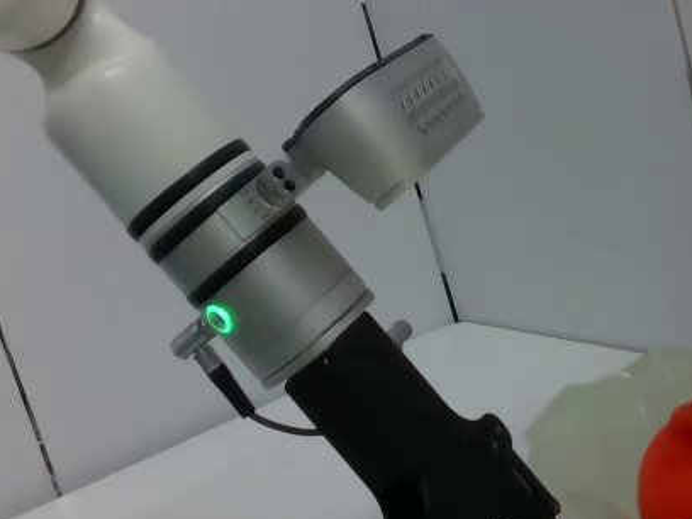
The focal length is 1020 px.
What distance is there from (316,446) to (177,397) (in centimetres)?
18.0

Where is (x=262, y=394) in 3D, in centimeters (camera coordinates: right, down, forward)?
(-7.7, 12.4, 96.4)

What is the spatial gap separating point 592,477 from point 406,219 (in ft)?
1.605

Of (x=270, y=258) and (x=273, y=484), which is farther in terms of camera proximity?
(x=273, y=484)

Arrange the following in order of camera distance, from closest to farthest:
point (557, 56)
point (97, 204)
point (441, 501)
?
point (441, 501), point (557, 56), point (97, 204)

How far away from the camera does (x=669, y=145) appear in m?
0.674

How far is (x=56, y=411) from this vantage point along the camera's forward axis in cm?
90.1

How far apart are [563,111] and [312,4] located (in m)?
0.306

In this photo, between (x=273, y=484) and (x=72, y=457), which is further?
(x=72, y=457)

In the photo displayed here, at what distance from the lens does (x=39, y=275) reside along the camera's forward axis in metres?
0.887

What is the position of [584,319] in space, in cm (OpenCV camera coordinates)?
(19.6, 5.0, 83.9)

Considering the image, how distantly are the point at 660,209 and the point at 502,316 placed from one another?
0.909 feet

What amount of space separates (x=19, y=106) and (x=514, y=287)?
1.478 feet

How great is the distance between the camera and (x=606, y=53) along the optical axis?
697mm

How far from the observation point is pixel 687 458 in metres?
0.475

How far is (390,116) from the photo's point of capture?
394 millimetres

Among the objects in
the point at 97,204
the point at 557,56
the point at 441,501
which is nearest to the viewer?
the point at 441,501

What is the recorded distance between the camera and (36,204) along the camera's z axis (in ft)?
2.894

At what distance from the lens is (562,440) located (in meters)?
0.562

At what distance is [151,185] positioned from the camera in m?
0.406

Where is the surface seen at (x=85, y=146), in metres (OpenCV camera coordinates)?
(-0.103, -0.045, 0.415)

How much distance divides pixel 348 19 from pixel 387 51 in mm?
49

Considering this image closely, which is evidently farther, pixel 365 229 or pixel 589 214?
pixel 365 229
